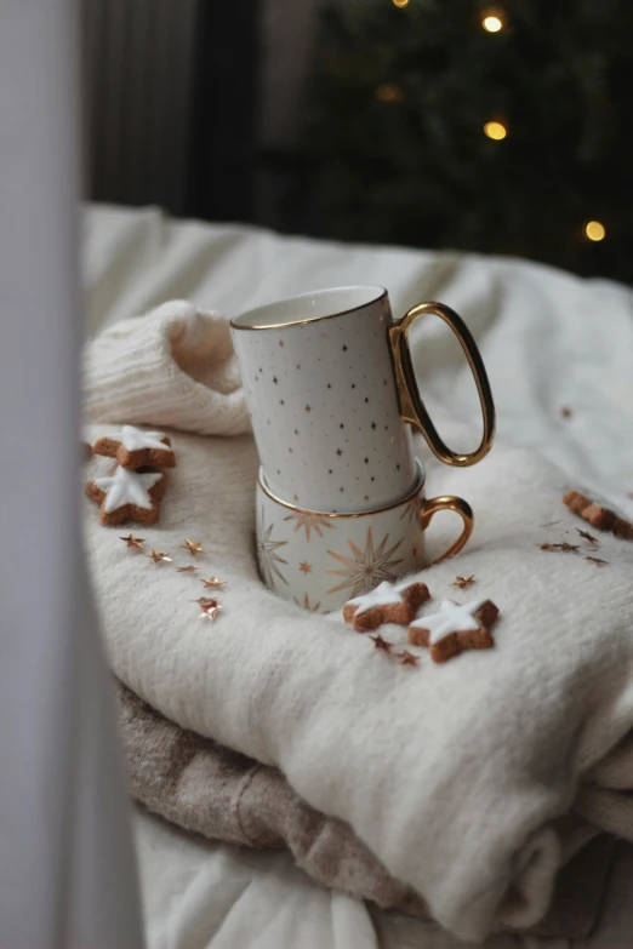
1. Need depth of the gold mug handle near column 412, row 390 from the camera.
77 cm
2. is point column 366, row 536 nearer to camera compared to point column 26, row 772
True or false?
false
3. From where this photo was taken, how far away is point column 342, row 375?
74 cm
